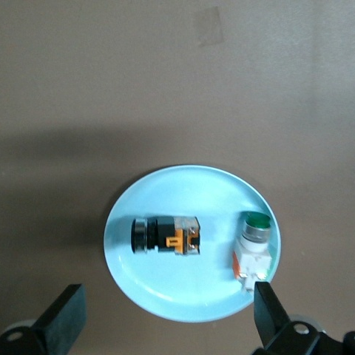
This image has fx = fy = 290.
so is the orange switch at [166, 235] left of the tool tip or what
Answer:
Yes
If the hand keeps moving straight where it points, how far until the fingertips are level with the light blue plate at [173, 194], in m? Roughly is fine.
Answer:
0.14
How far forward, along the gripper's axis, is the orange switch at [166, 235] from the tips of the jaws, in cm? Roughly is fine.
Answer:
11
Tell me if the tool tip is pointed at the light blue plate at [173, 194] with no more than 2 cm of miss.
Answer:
No
